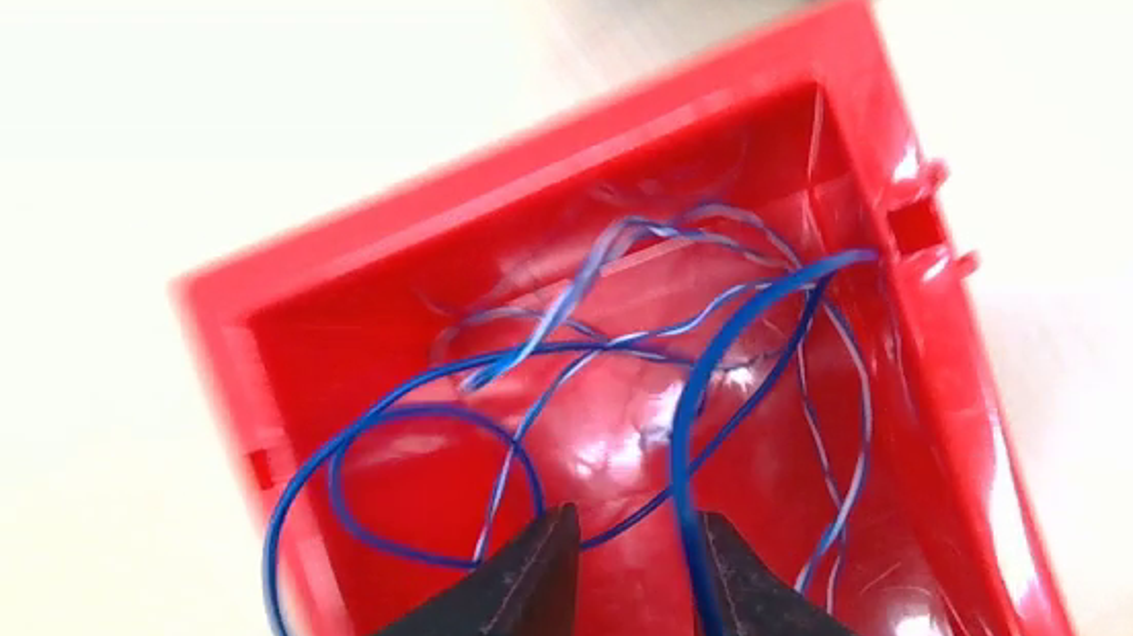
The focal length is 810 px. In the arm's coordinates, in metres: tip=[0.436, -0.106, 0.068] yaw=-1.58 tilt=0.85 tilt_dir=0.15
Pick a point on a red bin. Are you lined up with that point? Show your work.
Red bin: pixel (516, 150)
Spot straight below the gripper: (676, 491)
Offset right in the image ≈ -0.013 m
Offset up in the image ≈ 0.062 m
Image right, in the arm's axes = (cos(yaw), sin(yaw)) = (cos(-1.58), sin(-1.58)) = (-0.009, -1.000)
Image up, in the arm's axes = (-sin(yaw), cos(yaw)) = (1.000, -0.009)
Move = offset right * image right + offset up * image up = -0.013 * (-0.009, -1.000) + 0.062 * (1.000, -0.009) = (0.062, 0.012) m
Goal = tip + move = (0.436, -0.106) + (0.062, 0.012) = (0.498, -0.094) m
Length of the move = sqrt(0.062^2 + 0.012^2) = 0.063 m
Lined up (within 0.02 m)? 0.063 >= 0.02, so no
